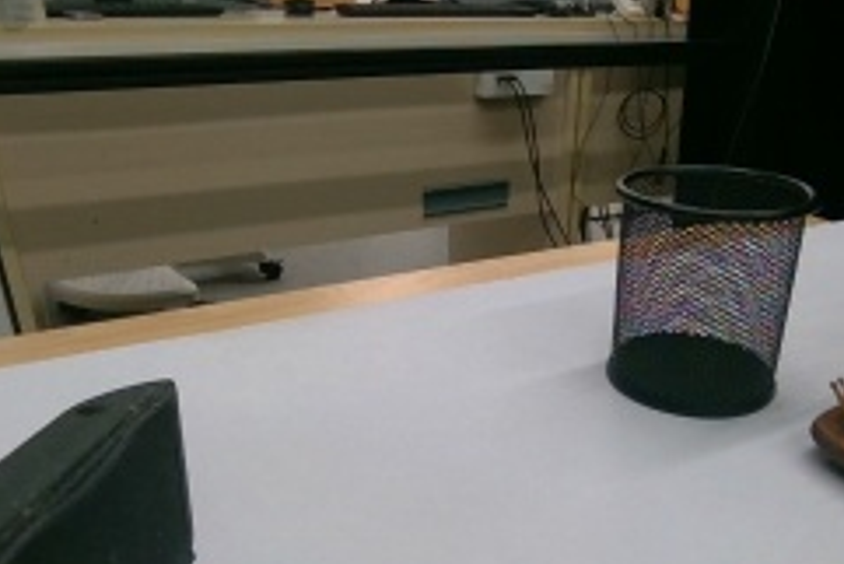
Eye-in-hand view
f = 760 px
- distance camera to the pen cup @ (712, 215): 30.9 cm
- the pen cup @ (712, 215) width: 7.5 cm
